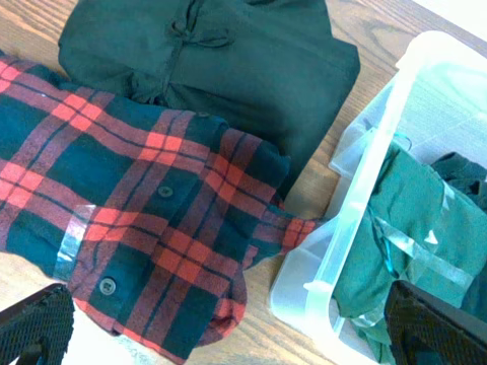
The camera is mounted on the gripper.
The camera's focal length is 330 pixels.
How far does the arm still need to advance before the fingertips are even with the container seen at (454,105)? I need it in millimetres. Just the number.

244

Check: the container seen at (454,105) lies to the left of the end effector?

no

